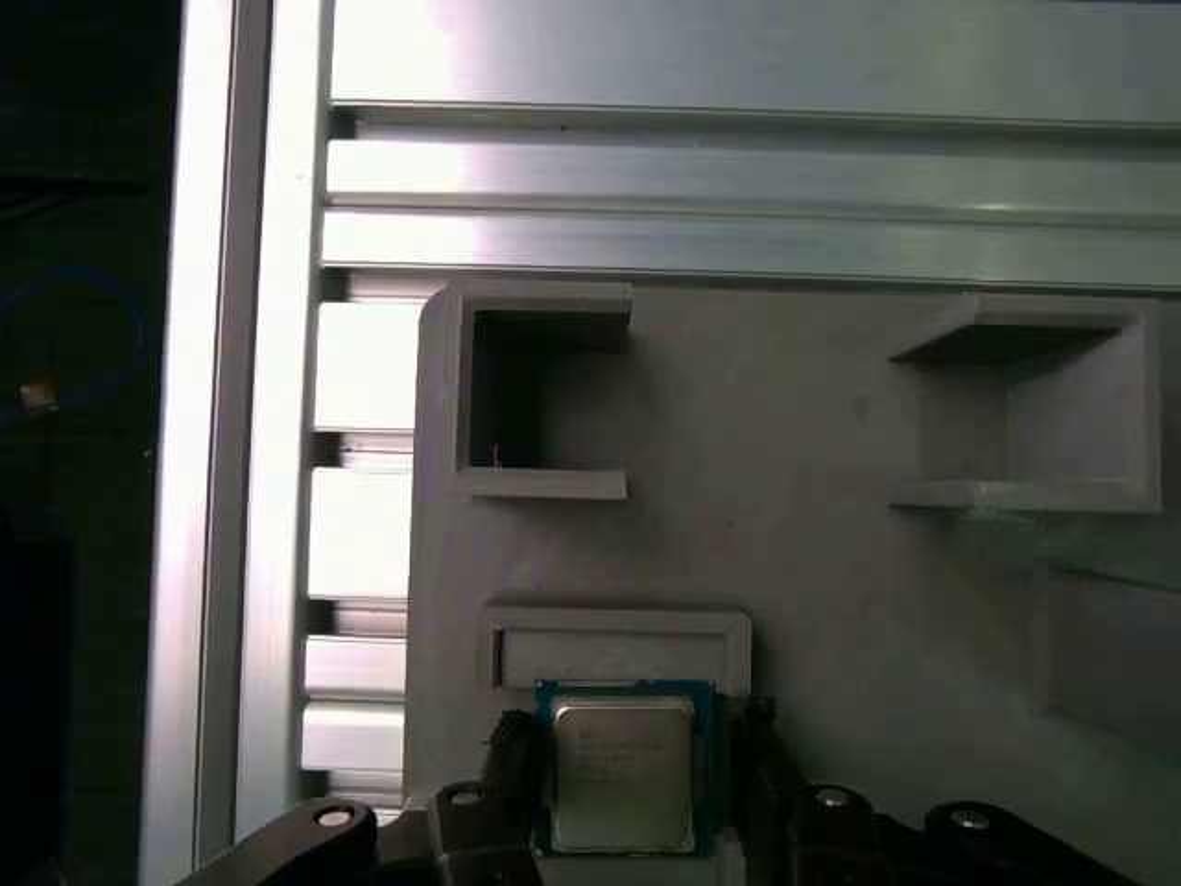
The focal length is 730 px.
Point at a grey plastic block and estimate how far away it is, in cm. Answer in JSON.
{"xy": [530, 645], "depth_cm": 15.7}
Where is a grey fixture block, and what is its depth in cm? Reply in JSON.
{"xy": [1039, 388], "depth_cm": 15.2}
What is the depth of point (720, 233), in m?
0.177
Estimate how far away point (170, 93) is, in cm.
105.7
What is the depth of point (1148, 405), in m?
0.128
